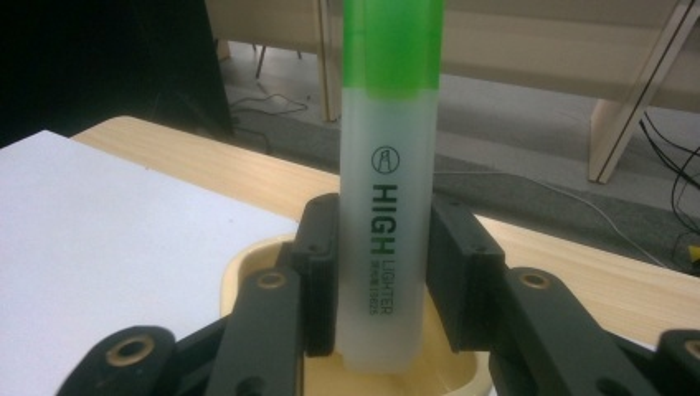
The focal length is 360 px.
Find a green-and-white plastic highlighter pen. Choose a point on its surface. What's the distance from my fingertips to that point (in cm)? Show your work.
Where the fingertips would meet: at (377, 218), depth ≈ 11.2 cm
Green-and-white plastic highlighter pen: at (392, 35), depth ≈ 7.9 cm
Ahead = object depth - fingertip depth = 7.9 - 11.2 = -3.3 cm
Right of the fingertips ≈ 0.1 cm
Down from the fingertips ≈ -4.2 cm
Total distance = sqrt(ahead^2 + right^2 + down^2) = sqrt((-3.3)^2 + 0.1^2 + (-4.2)^2) = 5.3 cm
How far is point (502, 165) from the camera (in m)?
1.551
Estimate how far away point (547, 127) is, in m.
1.768
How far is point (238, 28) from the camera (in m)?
1.654
